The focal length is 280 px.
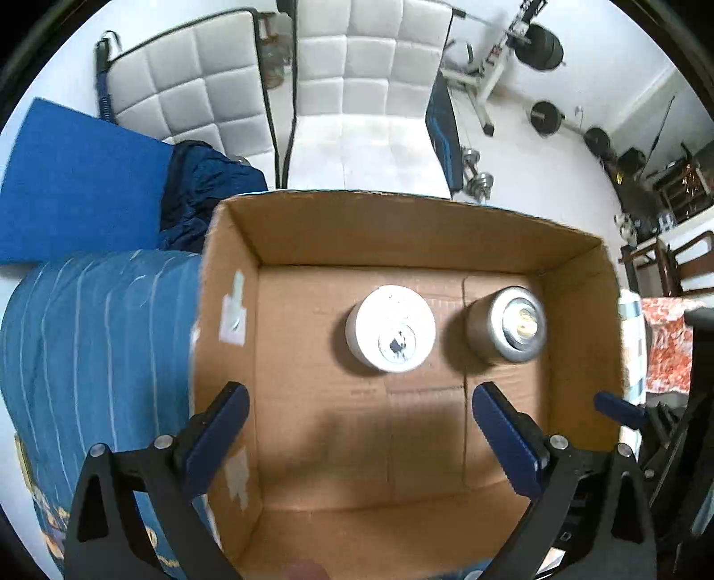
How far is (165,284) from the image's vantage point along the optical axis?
0.235m

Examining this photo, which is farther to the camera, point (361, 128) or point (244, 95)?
point (361, 128)

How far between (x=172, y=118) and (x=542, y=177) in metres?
1.679

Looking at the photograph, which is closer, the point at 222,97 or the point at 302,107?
the point at 222,97

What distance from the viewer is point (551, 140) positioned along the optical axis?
131.3cm

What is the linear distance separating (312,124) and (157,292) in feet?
2.249

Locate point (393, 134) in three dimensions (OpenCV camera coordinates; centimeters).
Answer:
(10.4, -49.2, 70.1)

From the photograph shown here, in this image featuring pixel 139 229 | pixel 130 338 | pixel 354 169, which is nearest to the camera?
pixel 130 338

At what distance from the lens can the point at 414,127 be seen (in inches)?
28.28

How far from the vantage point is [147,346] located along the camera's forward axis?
8.55 inches

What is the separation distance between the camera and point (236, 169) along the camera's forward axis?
1.805 ft

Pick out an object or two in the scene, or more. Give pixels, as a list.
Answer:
- open cardboard box (402, 232)
- blue striped cloth (89, 357)
- silver round puck light (509, 324)
- white cream jar (391, 328)
- blue mat (76, 188)

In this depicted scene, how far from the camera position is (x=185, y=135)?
1.633 ft

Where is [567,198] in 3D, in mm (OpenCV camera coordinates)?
(1228, -604, 1175)

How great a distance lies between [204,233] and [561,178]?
182.7cm

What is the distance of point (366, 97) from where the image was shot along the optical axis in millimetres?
673

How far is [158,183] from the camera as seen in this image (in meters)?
0.453

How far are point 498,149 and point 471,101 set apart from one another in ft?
1.473
